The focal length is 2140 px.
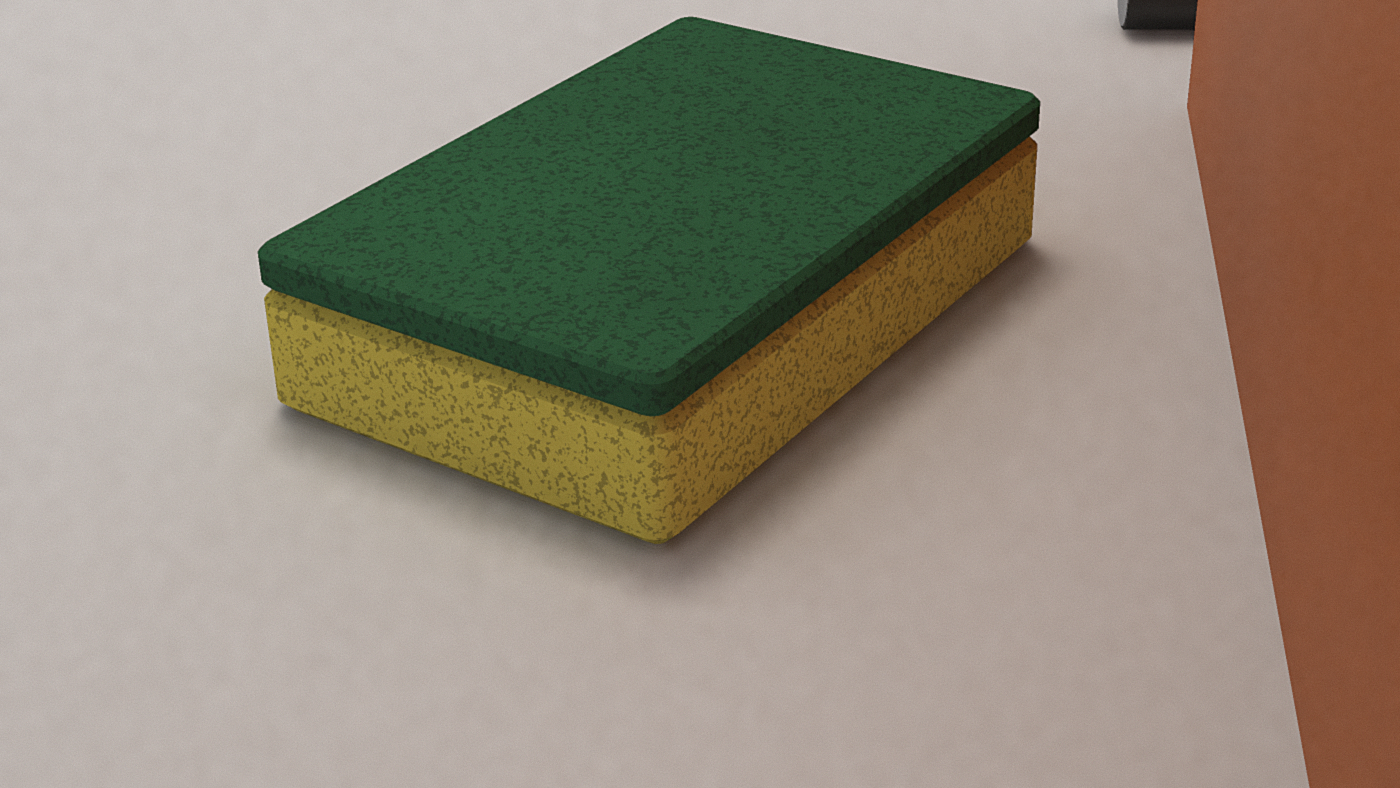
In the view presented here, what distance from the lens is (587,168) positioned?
303mm

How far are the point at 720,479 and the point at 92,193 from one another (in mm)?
144

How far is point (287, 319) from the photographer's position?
0.285 meters

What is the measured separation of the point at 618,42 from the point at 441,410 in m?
0.156

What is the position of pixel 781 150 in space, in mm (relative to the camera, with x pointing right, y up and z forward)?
(12, 35, 307)

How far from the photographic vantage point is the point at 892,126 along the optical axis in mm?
314

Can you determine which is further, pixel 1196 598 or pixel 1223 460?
pixel 1223 460

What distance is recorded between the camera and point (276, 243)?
284 millimetres

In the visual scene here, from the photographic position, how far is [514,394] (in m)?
0.266

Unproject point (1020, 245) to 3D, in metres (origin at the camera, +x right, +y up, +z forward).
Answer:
(0.049, 0.023, 0.330)

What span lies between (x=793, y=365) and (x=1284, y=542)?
0.066 m

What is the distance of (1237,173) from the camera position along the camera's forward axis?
30.7 cm

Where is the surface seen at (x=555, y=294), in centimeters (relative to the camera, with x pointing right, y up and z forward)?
(-1.8, 1.3, 27.0)

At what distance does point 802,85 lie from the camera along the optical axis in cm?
32.8

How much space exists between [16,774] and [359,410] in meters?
0.072

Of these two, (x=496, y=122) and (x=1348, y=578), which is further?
(x=496, y=122)

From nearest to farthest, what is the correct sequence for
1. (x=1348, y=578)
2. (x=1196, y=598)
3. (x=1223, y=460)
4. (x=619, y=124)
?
(x=1348, y=578)
(x=1196, y=598)
(x=1223, y=460)
(x=619, y=124)

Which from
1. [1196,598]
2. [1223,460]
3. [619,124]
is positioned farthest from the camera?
[619,124]

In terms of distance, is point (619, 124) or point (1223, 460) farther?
point (619, 124)

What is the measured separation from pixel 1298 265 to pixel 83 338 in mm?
174

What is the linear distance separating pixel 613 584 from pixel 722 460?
0.87 inches

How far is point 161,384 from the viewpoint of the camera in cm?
30.3

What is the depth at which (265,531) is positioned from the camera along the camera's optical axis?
10.65 inches
